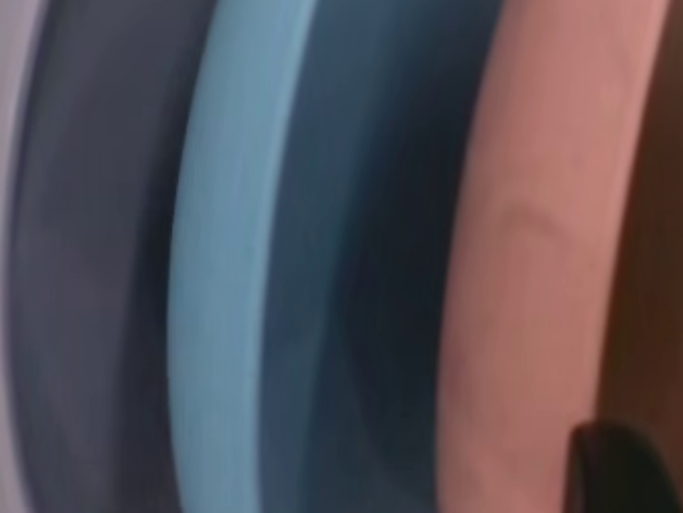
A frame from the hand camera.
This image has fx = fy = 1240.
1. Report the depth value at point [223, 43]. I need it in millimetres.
159 mm
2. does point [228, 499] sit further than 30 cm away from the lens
no
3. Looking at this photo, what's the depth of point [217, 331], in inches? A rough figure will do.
6 in
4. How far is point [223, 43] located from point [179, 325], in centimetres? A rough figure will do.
4 cm
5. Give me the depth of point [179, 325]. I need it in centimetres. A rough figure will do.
16 cm
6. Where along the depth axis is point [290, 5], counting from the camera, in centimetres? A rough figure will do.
15 cm
